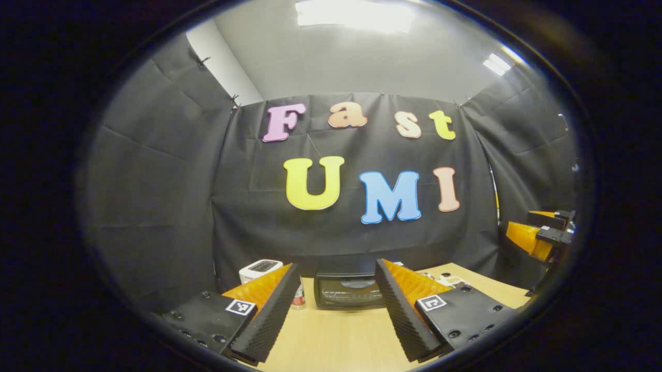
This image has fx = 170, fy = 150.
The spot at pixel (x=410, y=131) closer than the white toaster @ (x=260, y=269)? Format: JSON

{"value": false}

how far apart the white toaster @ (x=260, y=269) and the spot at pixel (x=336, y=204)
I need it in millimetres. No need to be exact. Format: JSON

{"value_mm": 550}

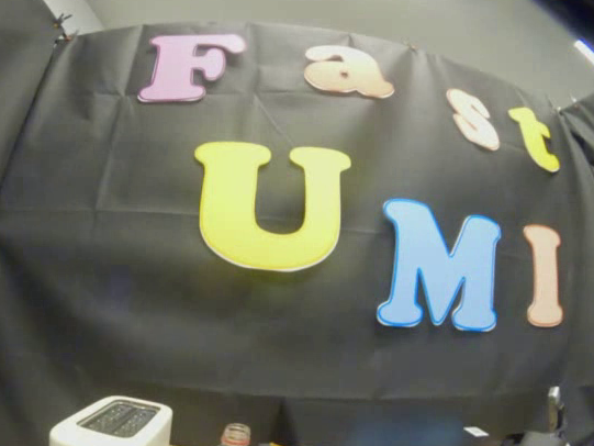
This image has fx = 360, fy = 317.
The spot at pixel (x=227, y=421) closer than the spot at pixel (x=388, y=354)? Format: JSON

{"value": true}

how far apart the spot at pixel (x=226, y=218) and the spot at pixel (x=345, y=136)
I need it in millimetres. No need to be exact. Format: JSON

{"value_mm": 402}

